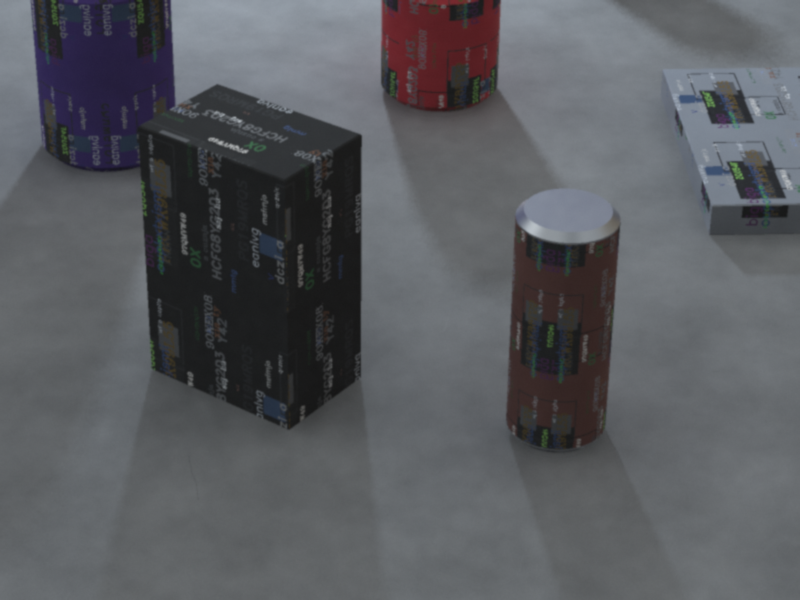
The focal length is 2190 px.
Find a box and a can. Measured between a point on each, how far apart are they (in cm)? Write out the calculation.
Box: at (253, 252), depth ~ 112.5 cm
Can: at (561, 319), depth ~ 110.6 cm
Gap across the image ~ 16.1 cm
Depth gap = 112.5 - 110.6 = 1.9 cm
Straight-line distance = sqrt(gap across the image**2 + depth gap**2) = sqrt(16.1**2 + 1.9**2) = 16.2 cm
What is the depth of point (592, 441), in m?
1.155
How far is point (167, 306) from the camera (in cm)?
118.5
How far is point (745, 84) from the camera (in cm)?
148.5
